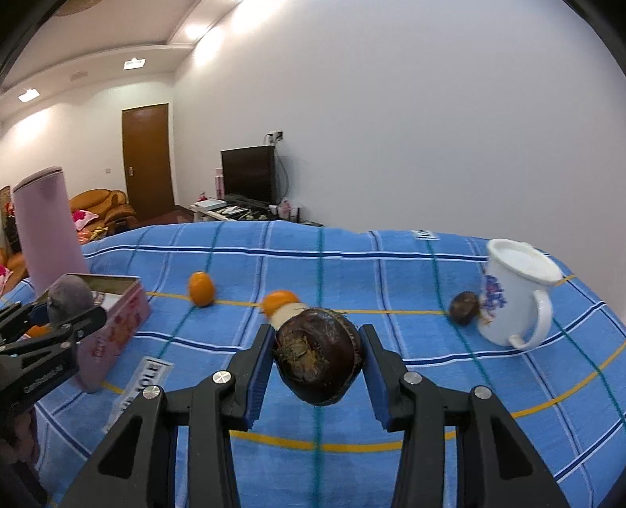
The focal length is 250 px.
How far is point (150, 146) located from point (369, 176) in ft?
13.035

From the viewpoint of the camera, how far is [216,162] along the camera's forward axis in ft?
8.304

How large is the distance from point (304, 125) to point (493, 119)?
1194 millimetres

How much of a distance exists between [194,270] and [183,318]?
0.290 ft

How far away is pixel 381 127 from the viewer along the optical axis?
117.0cm

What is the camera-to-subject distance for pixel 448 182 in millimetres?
1028

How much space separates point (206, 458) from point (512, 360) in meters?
0.282

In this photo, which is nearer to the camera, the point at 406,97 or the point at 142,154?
the point at 406,97

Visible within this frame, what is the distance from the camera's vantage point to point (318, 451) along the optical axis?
12.5cm

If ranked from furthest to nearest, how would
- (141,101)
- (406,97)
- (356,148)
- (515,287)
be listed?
(141,101) > (356,148) > (406,97) > (515,287)

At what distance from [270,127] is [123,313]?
6.219ft

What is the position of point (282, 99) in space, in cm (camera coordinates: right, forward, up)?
(-23.2, 157.8, 117.9)

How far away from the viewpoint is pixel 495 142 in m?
0.788

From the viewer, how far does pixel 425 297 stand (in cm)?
28.6

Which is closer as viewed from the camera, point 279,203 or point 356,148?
point 356,148

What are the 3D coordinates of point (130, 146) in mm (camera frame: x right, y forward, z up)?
(-3078, 2994, 1889)

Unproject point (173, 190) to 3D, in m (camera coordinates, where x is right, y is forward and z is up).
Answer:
(-2.565, 3.867, 1.206)

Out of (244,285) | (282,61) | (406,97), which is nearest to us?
(244,285)

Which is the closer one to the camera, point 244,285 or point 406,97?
point 244,285

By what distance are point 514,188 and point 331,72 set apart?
1240 millimetres

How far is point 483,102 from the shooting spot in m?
0.748

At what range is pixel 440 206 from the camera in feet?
3.586

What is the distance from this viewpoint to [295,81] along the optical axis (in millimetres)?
1441
